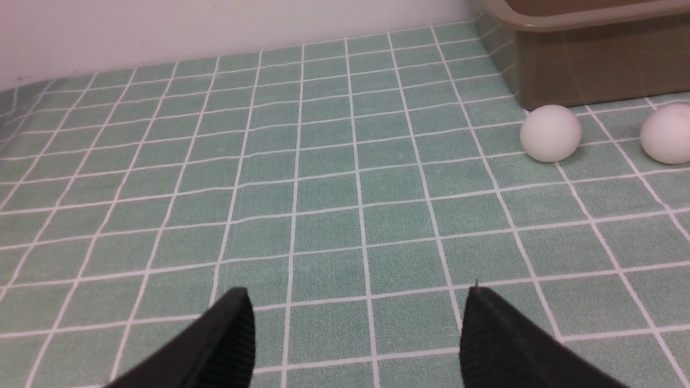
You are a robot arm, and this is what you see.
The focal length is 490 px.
> Along the viewing direction, how far away is the box near 593,70? Answer in centimetres.
38
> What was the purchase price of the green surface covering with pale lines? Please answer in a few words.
The photo cannot tell this.
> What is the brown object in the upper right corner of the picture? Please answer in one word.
Container
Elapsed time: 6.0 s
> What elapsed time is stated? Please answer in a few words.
6.0 s
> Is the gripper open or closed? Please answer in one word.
Open
